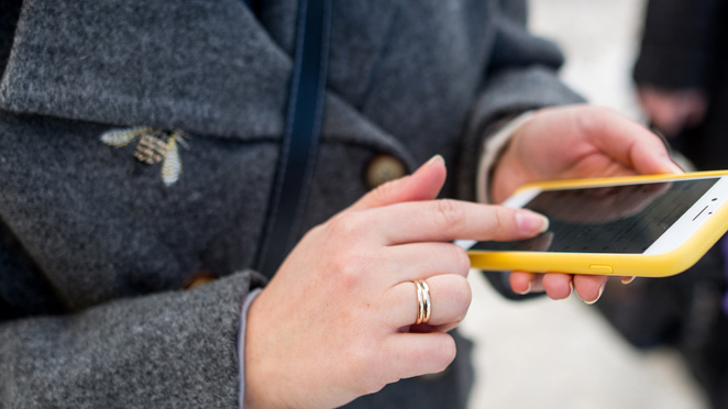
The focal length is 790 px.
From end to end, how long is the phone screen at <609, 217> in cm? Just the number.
11.6
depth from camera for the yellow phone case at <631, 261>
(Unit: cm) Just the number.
31.3
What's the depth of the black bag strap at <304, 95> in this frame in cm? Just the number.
43.2
